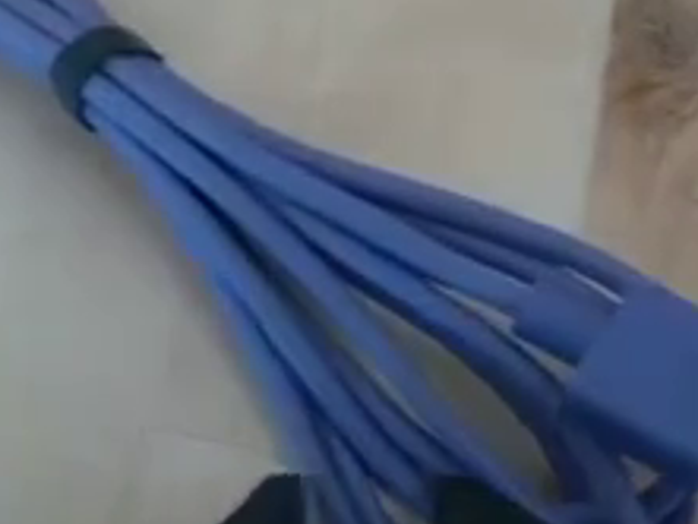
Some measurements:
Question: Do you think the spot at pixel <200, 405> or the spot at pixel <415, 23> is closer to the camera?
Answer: Should be the spot at pixel <200, 405>.

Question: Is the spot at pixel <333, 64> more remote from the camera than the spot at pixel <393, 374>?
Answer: yes

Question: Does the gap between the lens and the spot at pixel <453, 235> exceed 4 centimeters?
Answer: yes

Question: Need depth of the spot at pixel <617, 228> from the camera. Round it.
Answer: I'd say 12 centimeters.

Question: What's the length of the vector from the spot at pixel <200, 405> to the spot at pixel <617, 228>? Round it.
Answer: approx 5 centimeters

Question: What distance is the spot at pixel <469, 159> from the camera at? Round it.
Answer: It's roughly 12 centimeters from the lens.

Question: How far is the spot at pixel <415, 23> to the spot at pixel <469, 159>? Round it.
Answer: I get 2 centimeters.

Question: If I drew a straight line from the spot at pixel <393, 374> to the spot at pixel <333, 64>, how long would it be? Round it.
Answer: Around 4 centimeters.

